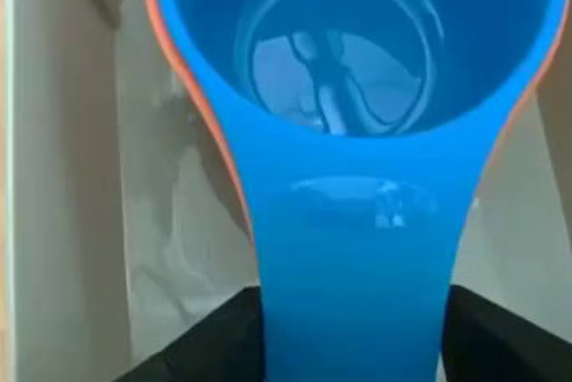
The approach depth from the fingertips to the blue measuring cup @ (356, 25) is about 3.0 centimetres.
